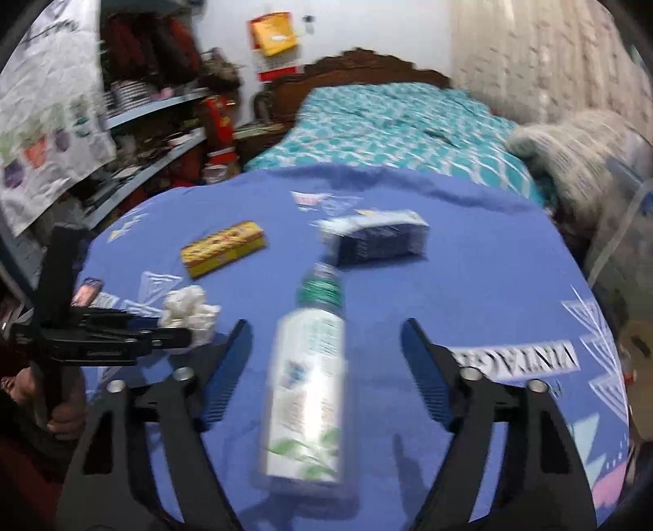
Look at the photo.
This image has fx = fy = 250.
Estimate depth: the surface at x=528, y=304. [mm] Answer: It's 234 mm away.
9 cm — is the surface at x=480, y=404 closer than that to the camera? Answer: yes
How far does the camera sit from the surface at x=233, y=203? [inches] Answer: 20.4 in from the camera.
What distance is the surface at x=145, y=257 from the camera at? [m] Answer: The camera is 0.382 m from the surface at x=145, y=257.
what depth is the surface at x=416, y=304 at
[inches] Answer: Looks like 10.3 in.
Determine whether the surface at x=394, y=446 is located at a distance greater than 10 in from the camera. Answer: no
